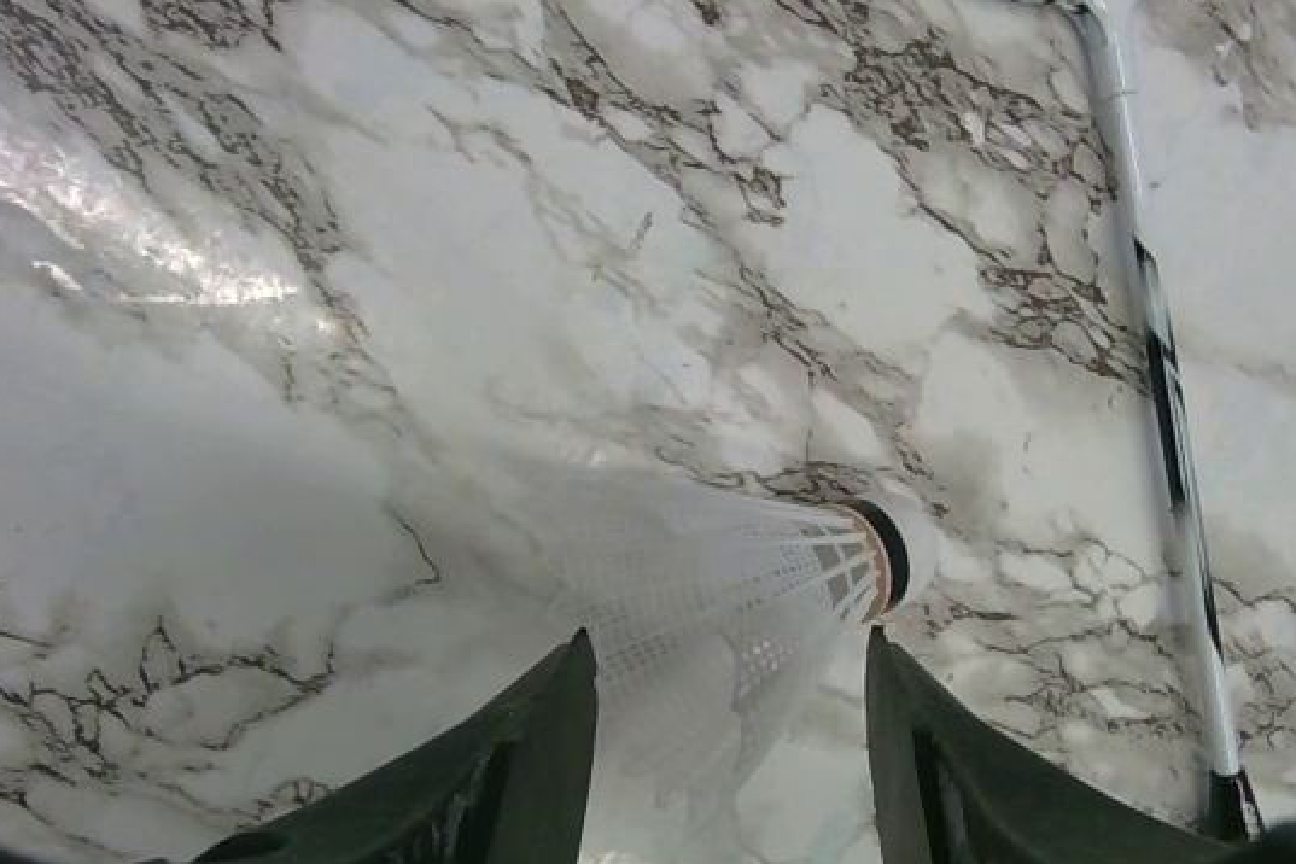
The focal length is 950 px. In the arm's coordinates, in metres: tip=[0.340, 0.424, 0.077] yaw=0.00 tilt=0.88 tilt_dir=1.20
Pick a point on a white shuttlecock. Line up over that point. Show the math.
White shuttlecock: pixel (715, 599)
Spot straight below the gripper: (637, 622)
Error right in the image ~ 0.015 m
Error up in the image ~ 0.005 m
Image right, in the arm's axes = (cos(yaw), sin(yaw)) = (cos(0.00), sin(0.00)) = (1.000, 0.000)
Image up, in the arm's axes = (-sin(yaw), cos(yaw)) = (0.000, 1.000)
Move = error right * image right + error up * image up = 0.015 * (1.000, 0.000) + 0.005 * (0.000, 1.000) = (0.015, 0.005) m
Goal = tip + move = (0.340, 0.424) + (0.015, 0.005) = (0.355, 0.429) m
Length of the move = sqrt(0.015**2 + 0.005**2) = 0.016 m
Already lined up (within 0.02 m)? 0.016 < 0.02, so yes
